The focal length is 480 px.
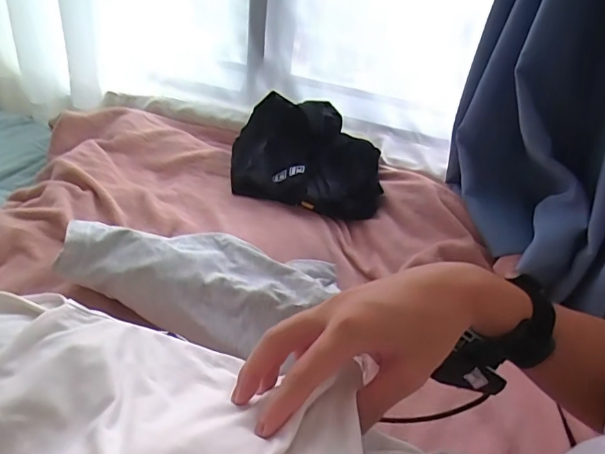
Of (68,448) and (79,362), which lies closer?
(68,448)

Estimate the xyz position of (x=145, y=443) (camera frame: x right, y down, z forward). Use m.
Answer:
(-0.086, 0.119, 0.261)

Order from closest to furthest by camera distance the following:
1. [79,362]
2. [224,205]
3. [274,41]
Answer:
[79,362]
[224,205]
[274,41]

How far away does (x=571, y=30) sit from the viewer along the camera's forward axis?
0.589 m

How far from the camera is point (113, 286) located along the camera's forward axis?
496mm

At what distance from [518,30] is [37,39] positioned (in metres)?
0.808

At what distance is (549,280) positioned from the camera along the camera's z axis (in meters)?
0.636

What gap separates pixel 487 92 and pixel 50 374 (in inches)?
25.36

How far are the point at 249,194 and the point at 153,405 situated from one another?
483 millimetres

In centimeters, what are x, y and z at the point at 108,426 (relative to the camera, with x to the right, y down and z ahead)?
(-11.4, 11.7, 28.0)

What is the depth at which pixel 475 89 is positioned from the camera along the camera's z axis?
2.248 ft

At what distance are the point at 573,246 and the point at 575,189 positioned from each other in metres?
0.072

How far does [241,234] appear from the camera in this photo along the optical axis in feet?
2.246

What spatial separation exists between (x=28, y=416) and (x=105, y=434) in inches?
2.68

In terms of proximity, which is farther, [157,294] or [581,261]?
[581,261]

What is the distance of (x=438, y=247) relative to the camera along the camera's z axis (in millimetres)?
670

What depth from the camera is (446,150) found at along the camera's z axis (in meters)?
0.885

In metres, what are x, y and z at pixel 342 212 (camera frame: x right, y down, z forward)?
(0.062, -0.022, 0.747)

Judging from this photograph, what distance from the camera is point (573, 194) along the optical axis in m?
0.616

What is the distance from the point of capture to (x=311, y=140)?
802mm

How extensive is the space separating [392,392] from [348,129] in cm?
72.8

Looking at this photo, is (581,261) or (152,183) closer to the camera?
(581,261)

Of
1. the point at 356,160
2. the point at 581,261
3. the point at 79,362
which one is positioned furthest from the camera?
the point at 356,160
